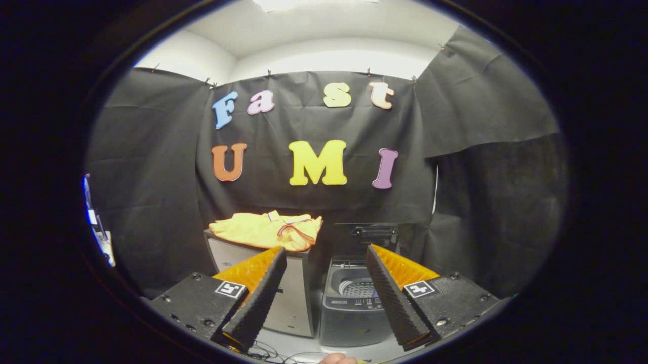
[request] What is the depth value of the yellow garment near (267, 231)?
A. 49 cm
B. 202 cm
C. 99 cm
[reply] A
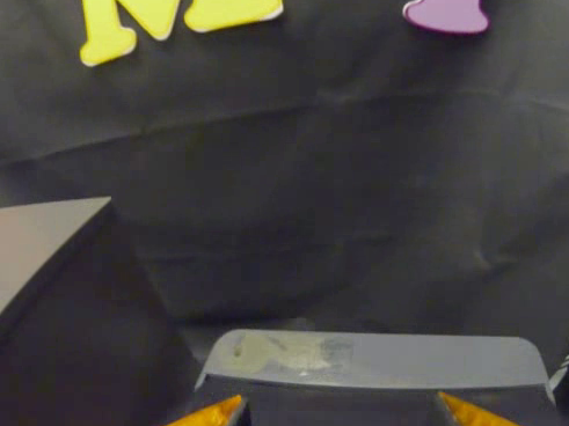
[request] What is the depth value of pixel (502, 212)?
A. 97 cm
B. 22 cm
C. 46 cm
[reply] C
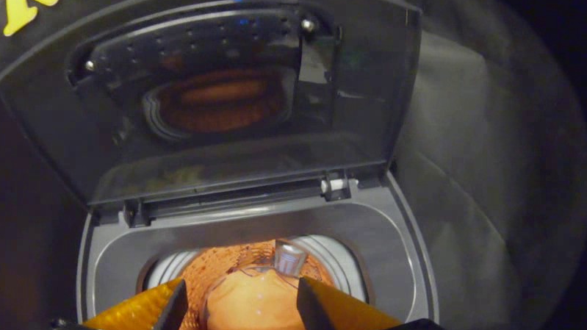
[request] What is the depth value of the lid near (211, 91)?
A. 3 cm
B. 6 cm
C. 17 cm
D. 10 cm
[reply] C
